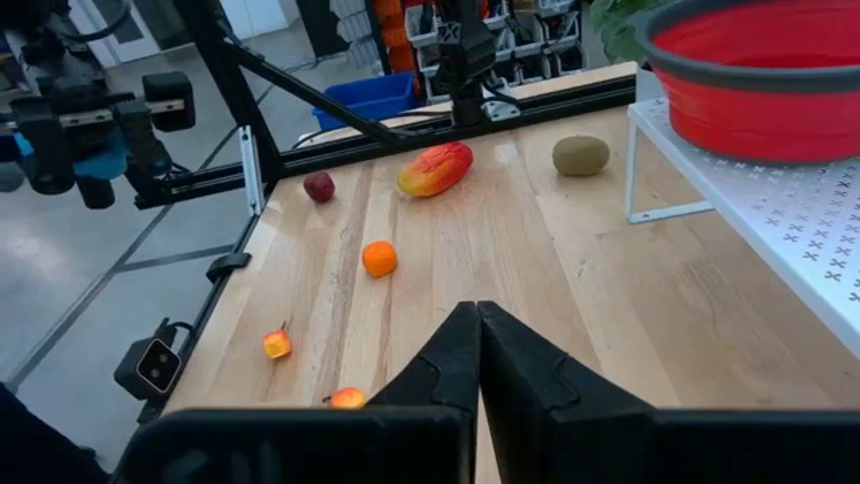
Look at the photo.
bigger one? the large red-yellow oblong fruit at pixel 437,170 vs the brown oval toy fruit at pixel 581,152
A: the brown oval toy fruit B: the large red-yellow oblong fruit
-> B
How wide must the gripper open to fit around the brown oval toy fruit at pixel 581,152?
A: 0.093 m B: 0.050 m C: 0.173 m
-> B
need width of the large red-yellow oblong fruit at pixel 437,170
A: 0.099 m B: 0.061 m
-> B
